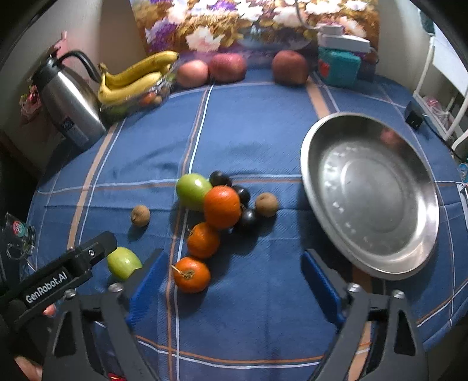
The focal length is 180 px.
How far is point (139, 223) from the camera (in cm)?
19.8
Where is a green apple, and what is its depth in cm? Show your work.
Location: (192, 187)
Endpoints: (186, 206), (198, 173)
Apparent span = √((198 − 186)² + (206 − 173)²) = 35 px
True span ≈ 3.8 cm
Depth = focal length × true span / apparent span = 180 × 3.8 / 35 = 19.5 cm
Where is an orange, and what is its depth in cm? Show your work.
Location: (221, 202)
Endpoints: (220, 185), (223, 228)
Apparent span = √((223 − 220)² + (228 − 185)²) = 43 px
True span ≈ 3.9 cm
Depth = focal length × true span / apparent span = 180 × 3.9 / 43 = 16.3 cm
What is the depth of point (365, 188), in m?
0.189
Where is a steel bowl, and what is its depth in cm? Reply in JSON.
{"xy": [371, 193], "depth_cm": 18.5}
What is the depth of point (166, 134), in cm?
27.7
